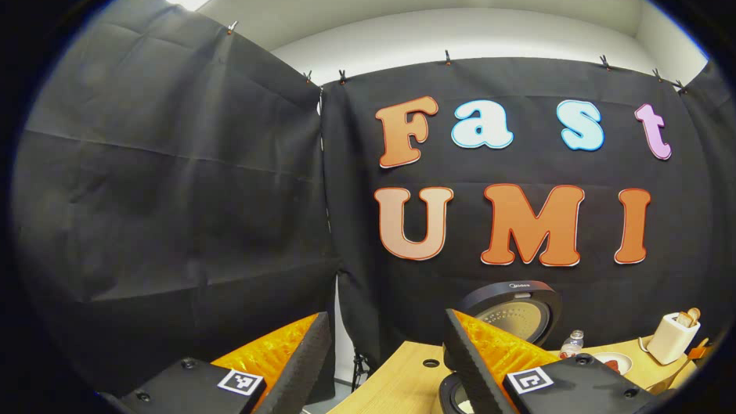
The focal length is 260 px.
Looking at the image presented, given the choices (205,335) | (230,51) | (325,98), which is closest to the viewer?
(205,335)

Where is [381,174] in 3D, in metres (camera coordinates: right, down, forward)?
(0.053, -0.147, 0.978)

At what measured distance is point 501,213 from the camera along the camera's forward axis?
73.9 cm

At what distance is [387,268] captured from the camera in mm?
969

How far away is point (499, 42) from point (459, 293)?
4.085ft

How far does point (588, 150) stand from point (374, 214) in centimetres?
88.0

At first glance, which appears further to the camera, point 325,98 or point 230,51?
point 325,98

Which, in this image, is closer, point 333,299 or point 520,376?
point 520,376

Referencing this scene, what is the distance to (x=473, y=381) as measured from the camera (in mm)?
77

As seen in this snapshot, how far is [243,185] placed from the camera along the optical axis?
2.259 ft

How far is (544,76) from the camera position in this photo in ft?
2.21

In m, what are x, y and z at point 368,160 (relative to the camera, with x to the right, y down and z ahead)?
(0.000, -0.219, 1.011)

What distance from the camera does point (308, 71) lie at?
1091 mm

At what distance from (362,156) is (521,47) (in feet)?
3.15

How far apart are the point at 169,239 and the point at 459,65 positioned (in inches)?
47.46

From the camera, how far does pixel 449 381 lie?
1.188 feet

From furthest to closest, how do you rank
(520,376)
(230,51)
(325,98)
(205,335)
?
1. (325,98)
2. (230,51)
3. (205,335)
4. (520,376)

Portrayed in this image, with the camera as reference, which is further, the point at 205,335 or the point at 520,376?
the point at 205,335

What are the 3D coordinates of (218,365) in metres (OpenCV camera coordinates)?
(-0.067, 0.078, 0.074)

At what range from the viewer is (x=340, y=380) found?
3.555 feet

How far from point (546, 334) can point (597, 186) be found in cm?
60.9

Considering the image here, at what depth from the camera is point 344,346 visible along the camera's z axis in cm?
106.0

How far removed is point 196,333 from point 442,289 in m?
0.81
